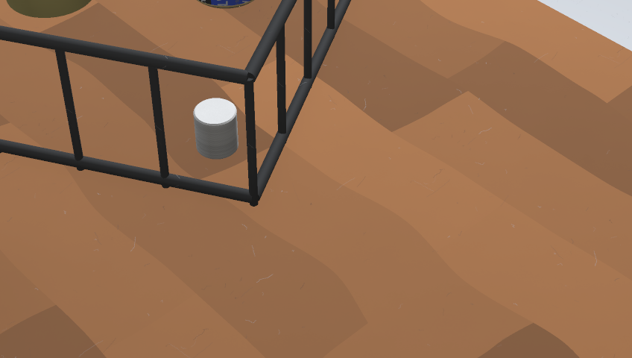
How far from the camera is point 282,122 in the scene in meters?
0.643

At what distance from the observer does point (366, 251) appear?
1.949 feet

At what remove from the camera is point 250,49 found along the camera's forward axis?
719 millimetres

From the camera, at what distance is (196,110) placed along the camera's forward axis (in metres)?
0.636

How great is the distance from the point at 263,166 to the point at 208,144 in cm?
3.4

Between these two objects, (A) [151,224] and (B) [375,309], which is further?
(A) [151,224]

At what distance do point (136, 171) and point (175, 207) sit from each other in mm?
31

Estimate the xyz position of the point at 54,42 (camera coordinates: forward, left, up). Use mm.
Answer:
(578, 130, 68)

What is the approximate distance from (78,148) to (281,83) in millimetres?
115

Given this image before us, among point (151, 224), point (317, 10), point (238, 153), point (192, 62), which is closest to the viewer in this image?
point (192, 62)

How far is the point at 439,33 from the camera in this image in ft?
2.402

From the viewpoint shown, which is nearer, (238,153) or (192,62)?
(192,62)

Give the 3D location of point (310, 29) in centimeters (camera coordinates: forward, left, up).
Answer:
(66.1, 0.3, 8.5)

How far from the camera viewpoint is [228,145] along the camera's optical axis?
64.0cm

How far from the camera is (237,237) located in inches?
23.66

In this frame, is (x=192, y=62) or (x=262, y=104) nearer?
(x=192, y=62)

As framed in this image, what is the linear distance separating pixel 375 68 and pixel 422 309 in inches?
7.56

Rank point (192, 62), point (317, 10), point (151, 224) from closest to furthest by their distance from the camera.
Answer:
point (192, 62), point (151, 224), point (317, 10)

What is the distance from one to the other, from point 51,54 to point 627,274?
0.366m

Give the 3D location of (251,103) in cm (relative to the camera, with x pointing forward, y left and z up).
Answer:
(57.0, 3.2, 3.7)

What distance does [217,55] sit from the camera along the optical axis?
71.4cm

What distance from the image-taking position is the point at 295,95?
67.4 centimetres

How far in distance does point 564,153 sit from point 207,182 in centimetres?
20.0
